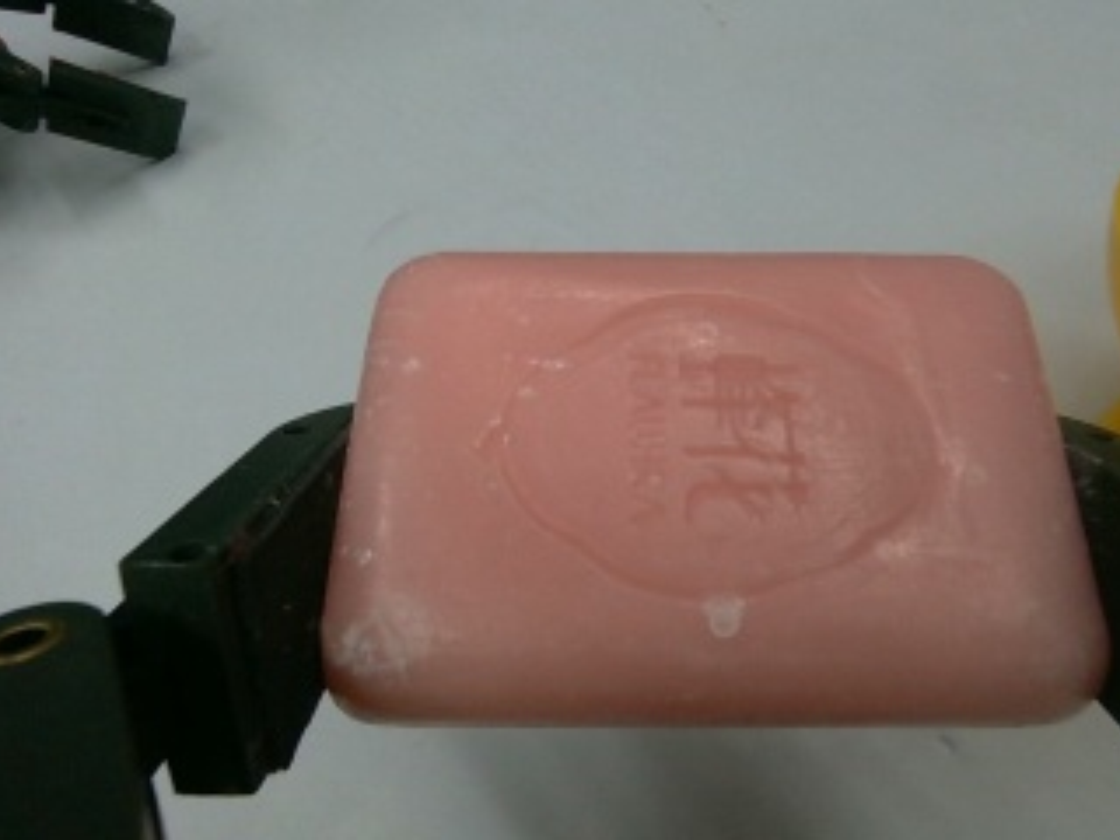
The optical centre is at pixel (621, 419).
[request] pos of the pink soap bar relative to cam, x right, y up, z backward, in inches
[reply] (0.3, -0.4, -2.9)
